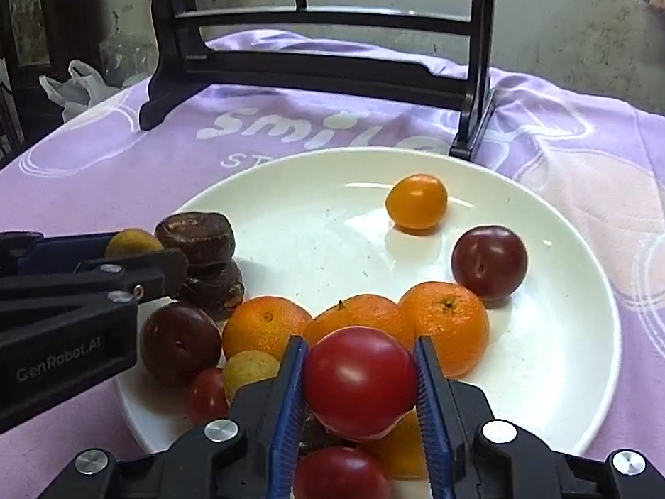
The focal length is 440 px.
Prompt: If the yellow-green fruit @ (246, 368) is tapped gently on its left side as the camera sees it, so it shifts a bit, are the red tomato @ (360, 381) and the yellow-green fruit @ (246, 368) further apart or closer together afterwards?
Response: closer together

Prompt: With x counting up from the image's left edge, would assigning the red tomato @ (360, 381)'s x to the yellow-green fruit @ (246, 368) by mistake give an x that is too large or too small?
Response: too large

